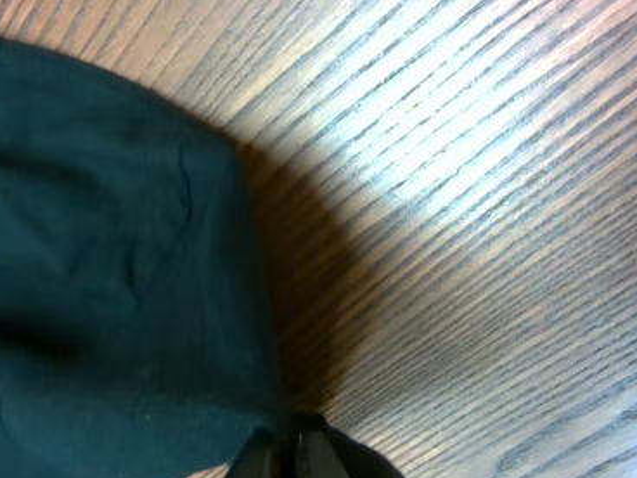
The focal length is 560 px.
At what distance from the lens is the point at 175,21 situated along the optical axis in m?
0.222

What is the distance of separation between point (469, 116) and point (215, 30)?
102mm

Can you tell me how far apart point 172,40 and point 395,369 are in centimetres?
15.6

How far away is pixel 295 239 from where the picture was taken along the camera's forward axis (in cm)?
21.9

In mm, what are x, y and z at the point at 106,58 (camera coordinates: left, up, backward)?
(90, 77, -235)

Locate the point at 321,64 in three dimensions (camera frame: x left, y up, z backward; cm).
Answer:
(-0.1, 6.3, -20.5)

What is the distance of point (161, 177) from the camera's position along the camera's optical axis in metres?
0.233

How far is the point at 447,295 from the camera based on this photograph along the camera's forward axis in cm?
20.3

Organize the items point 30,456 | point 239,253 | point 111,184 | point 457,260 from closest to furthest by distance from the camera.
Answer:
point 457,260 → point 239,253 → point 111,184 → point 30,456

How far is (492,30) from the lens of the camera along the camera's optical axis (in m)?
0.185

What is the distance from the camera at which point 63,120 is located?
0.802ft

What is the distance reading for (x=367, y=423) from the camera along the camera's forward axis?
0.220 metres

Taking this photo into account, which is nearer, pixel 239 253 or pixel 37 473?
pixel 239 253

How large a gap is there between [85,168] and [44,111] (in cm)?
3.3

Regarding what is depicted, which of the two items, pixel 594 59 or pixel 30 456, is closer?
pixel 594 59

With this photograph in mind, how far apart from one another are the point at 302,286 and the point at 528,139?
9.7 cm

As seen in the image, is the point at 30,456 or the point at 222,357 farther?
the point at 30,456

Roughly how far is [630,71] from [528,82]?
0.093ft

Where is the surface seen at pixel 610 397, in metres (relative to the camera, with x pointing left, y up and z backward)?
(-0.097, -0.053, -0.190)

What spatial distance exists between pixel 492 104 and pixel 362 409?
0.400ft

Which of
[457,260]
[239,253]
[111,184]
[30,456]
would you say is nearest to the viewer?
[457,260]

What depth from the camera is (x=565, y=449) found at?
19.7 centimetres

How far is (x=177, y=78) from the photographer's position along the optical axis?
0.740 ft
